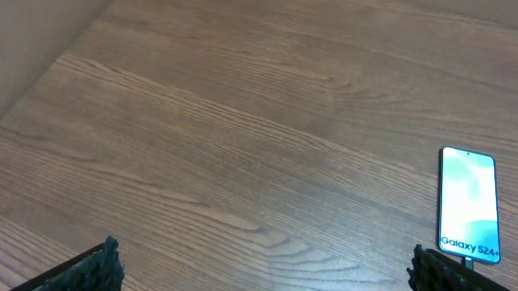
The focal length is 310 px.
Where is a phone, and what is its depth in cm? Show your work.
Pixel: (470, 235)
Endpoints: (439, 205), (497, 205)
Apparent span = 497 − 439 = 58 px
Real span ≈ 7.9 cm
Depth = focal length × real span ÷ apparent span = 310 × 7.9 ÷ 58 = 42.2 cm
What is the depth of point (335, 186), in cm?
43.9
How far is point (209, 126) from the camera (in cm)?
48.5
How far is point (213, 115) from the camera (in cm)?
49.5
